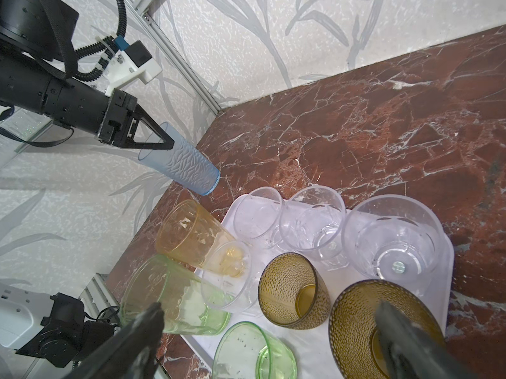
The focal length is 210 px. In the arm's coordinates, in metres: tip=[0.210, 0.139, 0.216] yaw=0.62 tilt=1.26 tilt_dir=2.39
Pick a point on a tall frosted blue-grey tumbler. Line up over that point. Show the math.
Tall frosted blue-grey tumbler: pixel (181, 163)
Going straight down, the gripper lands at: (346, 352)
Gap right in the image ≈ -0.219 m
Gap up in the image ≈ 0.282 m
Image right, in the arm's axes = (cos(yaw), sin(yaw)) = (cos(0.62), sin(0.62)) = (0.814, 0.581)
Image up, in the arm's axes = (-sin(yaw), cos(yaw)) = (-0.581, 0.814)
Move = gap right × image right + gap up × image up = -0.219 × (0.814, 0.581) + 0.282 × (-0.581, 0.814) = (-0.342, 0.102) m
Target = tip + move = (0.210, 0.139) + (-0.342, 0.102) = (-0.132, 0.241) m
Distance to move = √((-0.342)² + 0.102²) = 0.357 m
Already lined up (within 0.02 m)? 0.357 ≥ 0.02, so no
